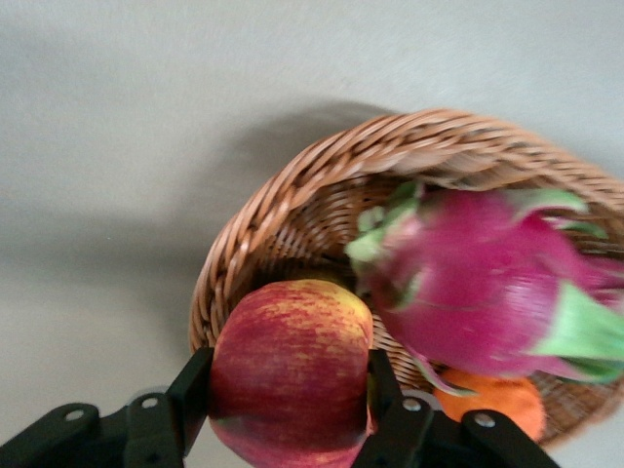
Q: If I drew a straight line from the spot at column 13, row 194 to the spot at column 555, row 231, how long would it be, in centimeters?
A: ~27.9 centimeters
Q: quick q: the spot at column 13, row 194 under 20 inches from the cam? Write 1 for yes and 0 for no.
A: 1
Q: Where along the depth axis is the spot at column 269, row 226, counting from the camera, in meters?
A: Looks like 0.172 meters.
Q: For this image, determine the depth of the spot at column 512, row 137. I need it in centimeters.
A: 18.2 centimeters, roughly.
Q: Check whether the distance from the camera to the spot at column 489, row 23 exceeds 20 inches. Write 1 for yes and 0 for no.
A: 0
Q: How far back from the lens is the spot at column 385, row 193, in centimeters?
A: Close to 23.4 centimeters.
